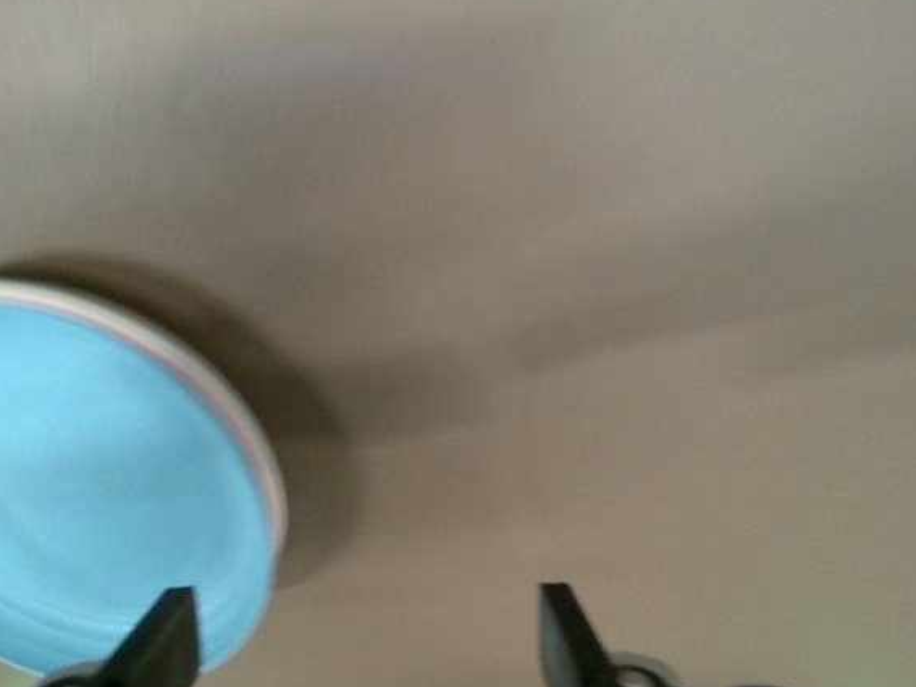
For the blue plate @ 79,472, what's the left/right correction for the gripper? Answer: Left by 13.7 centimetres
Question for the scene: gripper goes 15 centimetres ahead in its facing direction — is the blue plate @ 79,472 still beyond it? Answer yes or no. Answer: No
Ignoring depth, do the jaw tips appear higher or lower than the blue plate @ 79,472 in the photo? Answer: Lower
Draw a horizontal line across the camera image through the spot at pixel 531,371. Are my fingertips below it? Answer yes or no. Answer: Yes
